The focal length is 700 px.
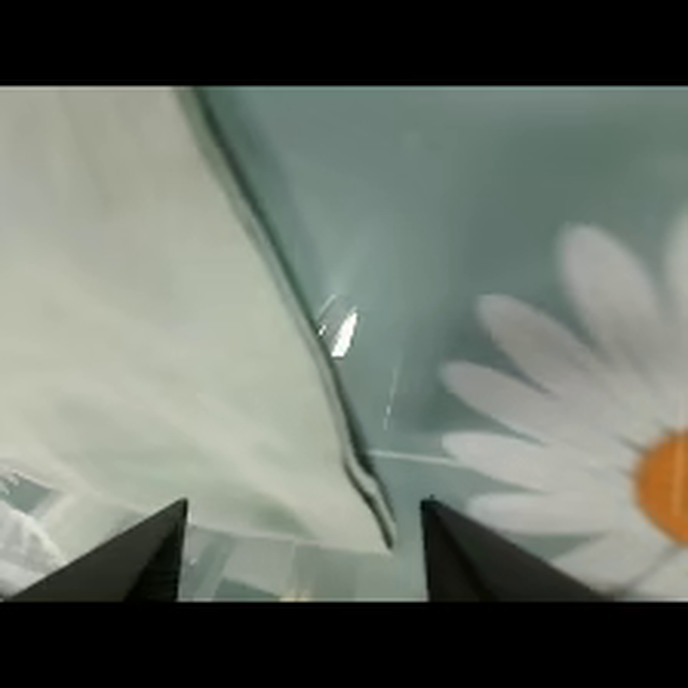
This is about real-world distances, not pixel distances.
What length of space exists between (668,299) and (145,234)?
128mm

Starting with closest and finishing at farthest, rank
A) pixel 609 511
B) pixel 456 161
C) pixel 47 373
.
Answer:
pixel 456 161 → pixel 609 511 → pixel 47 373

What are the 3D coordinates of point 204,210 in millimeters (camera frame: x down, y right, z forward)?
(-43, -24, 176)

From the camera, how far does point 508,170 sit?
132 millimetres

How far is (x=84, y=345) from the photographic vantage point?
0.799 feet

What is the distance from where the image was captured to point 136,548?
157mm

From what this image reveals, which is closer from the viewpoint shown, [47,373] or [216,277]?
[216,277]

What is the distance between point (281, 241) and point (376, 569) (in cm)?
14.2

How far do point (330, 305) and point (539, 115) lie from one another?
0.069m

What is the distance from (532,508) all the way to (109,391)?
0.151m

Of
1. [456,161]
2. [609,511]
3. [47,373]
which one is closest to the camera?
[456,161]

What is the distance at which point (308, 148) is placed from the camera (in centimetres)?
14.9

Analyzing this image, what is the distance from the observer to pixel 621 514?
0.594 ft

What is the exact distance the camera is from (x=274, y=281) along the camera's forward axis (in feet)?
0.594

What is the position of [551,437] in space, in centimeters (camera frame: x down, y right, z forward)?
(1.4, 6.2, 17.3)

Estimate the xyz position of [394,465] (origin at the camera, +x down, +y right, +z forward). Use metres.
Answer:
(0.025, 0.029, 0.211)

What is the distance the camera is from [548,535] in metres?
0.201

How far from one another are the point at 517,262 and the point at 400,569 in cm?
14.3

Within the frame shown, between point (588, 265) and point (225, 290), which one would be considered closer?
point (588, 265)

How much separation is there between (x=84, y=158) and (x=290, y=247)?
6.1cm

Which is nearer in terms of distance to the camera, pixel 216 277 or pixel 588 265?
pixel 588 265

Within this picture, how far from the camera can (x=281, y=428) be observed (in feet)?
0.737

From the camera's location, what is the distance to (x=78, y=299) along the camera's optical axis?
22.6cm
